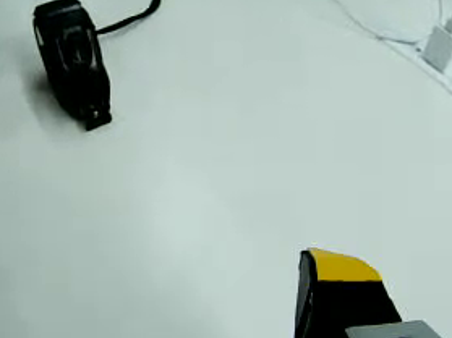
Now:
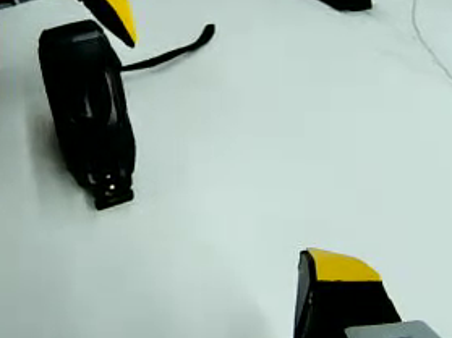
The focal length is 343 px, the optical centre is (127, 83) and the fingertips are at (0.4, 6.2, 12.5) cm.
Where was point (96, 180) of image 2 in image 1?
[84, 110]
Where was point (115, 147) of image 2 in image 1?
[97, 85]
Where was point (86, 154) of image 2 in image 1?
[76, 92]
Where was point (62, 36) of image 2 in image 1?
[51, 9]
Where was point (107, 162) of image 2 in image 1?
[91, 96]
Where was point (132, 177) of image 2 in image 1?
[109, 105]
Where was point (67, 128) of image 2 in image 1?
[60, 74]
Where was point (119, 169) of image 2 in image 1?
[100, 101]
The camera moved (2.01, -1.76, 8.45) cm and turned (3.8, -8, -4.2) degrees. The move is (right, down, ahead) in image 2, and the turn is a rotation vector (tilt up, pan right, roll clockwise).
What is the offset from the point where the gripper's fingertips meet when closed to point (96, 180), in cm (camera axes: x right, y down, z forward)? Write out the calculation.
Same point in image 1: (84, 110)
Lens distortion: small
Without the rotation = (84, 110) rotated by (-3.8, 8, 4.2) degrees = (129, 131)
Shift in y = 131 - 180 = -49 px
Pixels from centre = 131 - 83 = 48 px
Depth = (focal length × move down - pixels from centre × move ahead) / shift = (343 × (-1.76) - 48 × 8.45) / (-49) = (-603.68 - 405.6) / (-49) = -1009.28 / (-49) = 20.6 cm
Right of the camera ≈ -1.9 cm
Down from the camera ≈ 6.0 cm
From the fingertips = (right, down, depth) - fingertips = (-1.9, 6.0, 20.6) - (0.4, 6.2, 12.5) = (-2.3, -0.2, 8.1) cm
If I closed now, would that point be between the fingertips? no
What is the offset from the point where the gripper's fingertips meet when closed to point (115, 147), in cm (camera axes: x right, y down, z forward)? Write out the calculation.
Same point in image 1: (97, 85)
Lens distortion: small
Without the rotation = (97, 85) rotated by (-3.8, 8, 4.2) degrees = (144, 107)
Shift in y = 107 - 147 = -40 px
Pixels from centre = 107 - 83 = 24 px
Depth = (focal length × move down - pixels from centre × move ahead) / shift = (343 × (-1.76) - 24 × 8.45) / (-40) = (-603.68 - 202.8) / (-40) = -806.48 / (-40) = 20.2 cm
Right of the camera = (x - centre x) × depth / focal length = (115 - 127) × 20.2 / 343 = -0.7 cm
Down from the camera = (y - centre y) × depth / focal length = (147 - 83) × 20.2 / 343 = 3.8 cm
From the fingertips = (right, down, depth) - fingertips = (-0.7, 3.8, 20.2) - (0.4, 6.2, 12.5) = (-1.1, -2.4, 7.7) cm
If I closed now, would that point be between the fingertips? no
